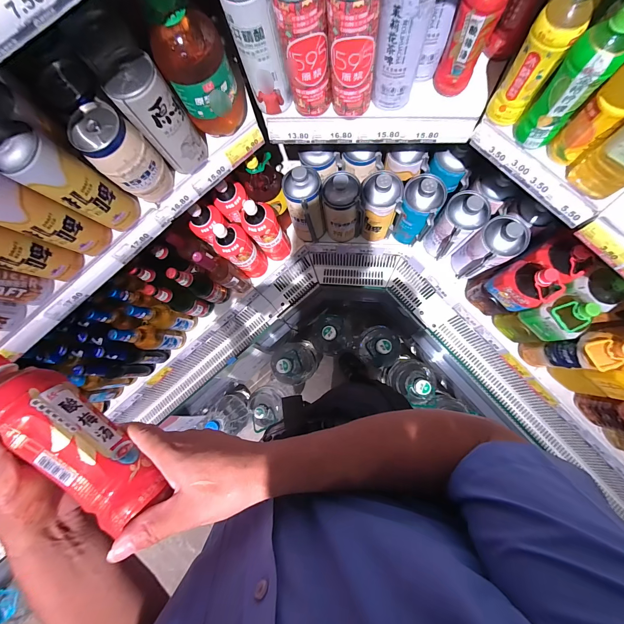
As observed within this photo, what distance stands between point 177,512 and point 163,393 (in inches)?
36.47

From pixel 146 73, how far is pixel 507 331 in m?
1.023

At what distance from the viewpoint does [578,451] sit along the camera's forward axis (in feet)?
2.814

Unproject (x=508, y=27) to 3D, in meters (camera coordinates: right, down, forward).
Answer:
(0.349, -0.506, 0.514)

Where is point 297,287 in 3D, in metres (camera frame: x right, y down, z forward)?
(-0.055, -0.091, 1.068)

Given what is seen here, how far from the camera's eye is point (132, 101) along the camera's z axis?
43.3 centimetres

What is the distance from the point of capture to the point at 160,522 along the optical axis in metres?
0.236

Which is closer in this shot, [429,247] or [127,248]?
[127,248]

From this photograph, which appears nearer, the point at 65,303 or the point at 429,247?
the point at 65,303

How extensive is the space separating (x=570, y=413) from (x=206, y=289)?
1.114 metres

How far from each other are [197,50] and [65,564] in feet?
2.230

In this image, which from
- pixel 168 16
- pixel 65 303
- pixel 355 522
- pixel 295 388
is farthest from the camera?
pixel 295 388

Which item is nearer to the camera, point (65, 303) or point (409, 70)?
point (409, 70)

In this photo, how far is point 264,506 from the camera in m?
0.280

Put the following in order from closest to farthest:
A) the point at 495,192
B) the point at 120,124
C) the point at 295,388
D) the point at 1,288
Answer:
the point at 120,124 < the point at 1,288 < the point at 495,192 < the point at 295,388

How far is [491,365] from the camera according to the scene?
941 millimetres

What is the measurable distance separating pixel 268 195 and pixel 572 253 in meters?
0.737

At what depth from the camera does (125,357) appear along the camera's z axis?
816 mm

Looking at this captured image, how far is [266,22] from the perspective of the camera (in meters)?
0.442

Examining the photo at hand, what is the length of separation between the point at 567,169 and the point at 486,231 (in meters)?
0.205

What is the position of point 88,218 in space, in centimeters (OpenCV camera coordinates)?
(-41.0, -17.2, 53.1)

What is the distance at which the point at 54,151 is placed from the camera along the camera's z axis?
0.430 metres

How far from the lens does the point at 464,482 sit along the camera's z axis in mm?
249
